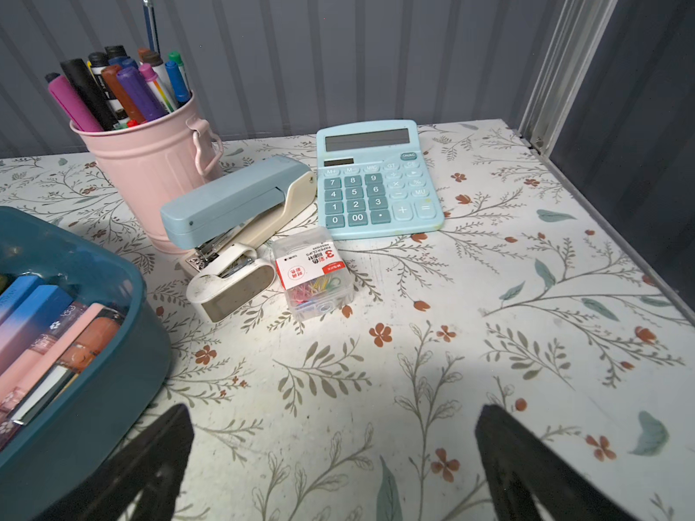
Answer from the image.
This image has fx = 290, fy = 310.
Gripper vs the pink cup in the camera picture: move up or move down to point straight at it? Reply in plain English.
That's a move up.

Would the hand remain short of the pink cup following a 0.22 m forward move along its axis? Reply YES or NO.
NO

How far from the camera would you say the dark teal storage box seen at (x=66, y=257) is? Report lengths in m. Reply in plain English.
Estimated at 0.221 m.

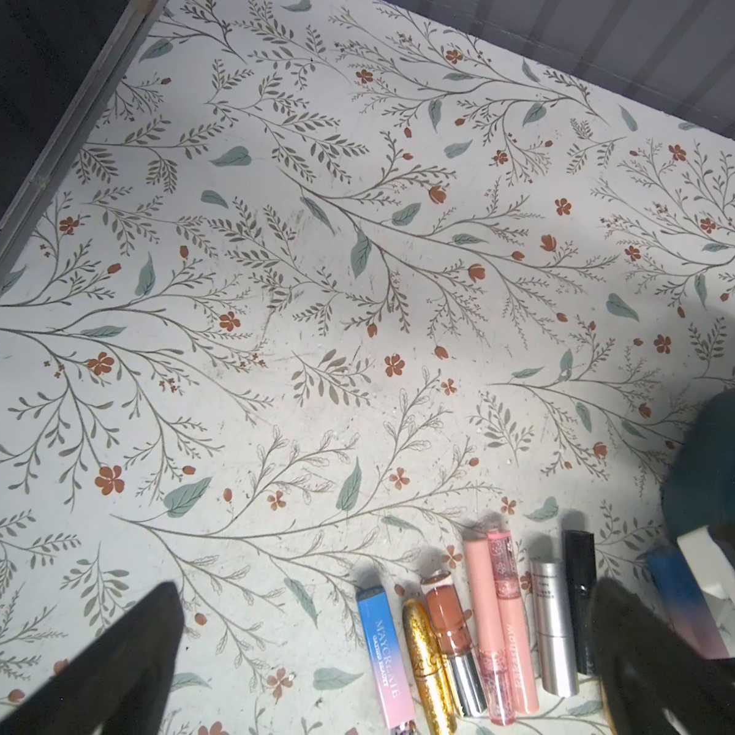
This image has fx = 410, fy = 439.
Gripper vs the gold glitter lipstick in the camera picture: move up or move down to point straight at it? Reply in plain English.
That's a move down.

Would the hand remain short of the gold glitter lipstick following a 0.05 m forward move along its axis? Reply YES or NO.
YES

